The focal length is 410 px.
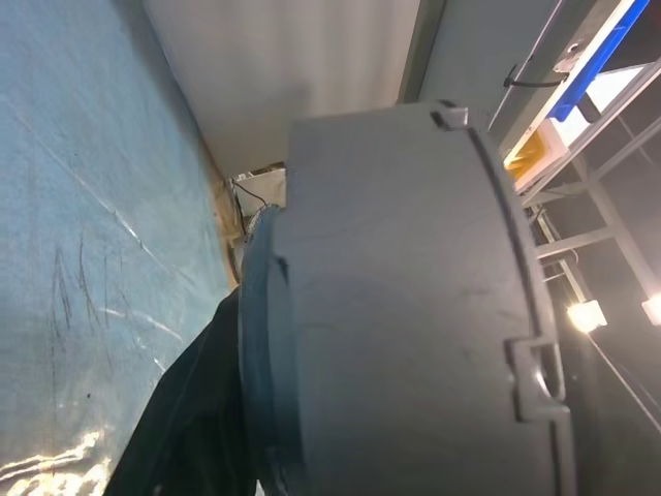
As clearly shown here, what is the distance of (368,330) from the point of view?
0.061m

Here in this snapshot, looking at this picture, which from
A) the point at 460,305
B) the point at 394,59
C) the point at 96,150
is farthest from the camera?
the point at 394,59

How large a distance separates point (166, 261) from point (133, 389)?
0.515 feet

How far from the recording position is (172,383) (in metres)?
0.065

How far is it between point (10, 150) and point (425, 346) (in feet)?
0.663

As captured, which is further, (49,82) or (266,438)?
(49,82)

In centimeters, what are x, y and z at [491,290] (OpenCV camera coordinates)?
(2.4, 0.6, 6.2)

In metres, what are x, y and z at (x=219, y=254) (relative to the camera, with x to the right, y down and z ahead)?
(-0.181, 0.005, 0.643)

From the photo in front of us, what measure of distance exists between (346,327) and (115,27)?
0.487 metres

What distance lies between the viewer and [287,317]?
6.2cm

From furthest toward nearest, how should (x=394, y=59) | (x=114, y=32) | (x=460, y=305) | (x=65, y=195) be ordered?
(x=394, y=59) > (x=114, y=32) > (x=65, y=195) > (x=460, y=305)

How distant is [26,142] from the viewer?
189mm

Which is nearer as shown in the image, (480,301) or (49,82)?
(480,301)

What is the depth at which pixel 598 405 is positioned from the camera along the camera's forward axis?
6.5 cm

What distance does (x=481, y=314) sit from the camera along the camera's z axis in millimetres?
62

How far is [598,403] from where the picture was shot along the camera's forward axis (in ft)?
0.215

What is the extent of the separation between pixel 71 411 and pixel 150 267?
16.0 centimetres

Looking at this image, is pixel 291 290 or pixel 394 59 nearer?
pixel 291 290

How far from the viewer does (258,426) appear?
0.065 m

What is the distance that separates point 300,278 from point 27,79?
0.233m

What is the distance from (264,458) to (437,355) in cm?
3.2

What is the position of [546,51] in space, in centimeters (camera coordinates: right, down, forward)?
(20.8, -19.6, 39.2)

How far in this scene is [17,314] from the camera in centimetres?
14.9
